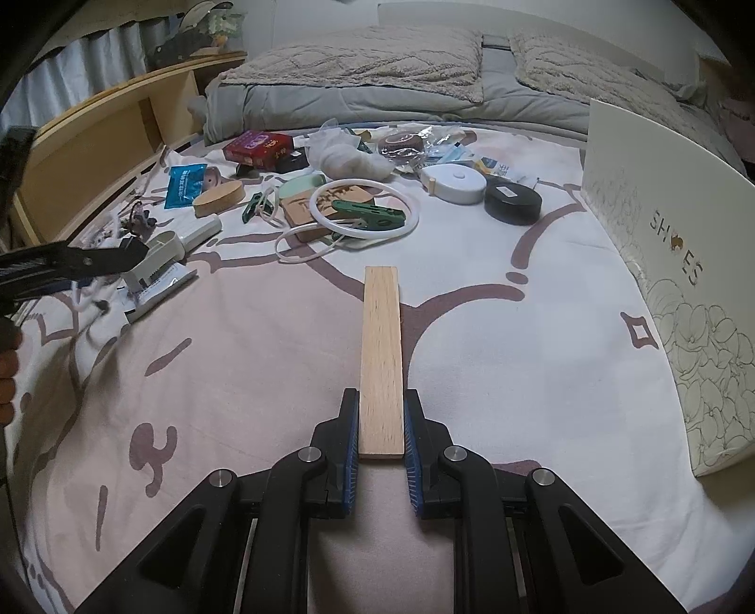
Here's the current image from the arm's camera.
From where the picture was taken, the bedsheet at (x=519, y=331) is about 13 cm away.
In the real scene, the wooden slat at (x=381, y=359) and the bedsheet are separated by 7 cm, point to point.
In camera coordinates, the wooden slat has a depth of 12 cm.
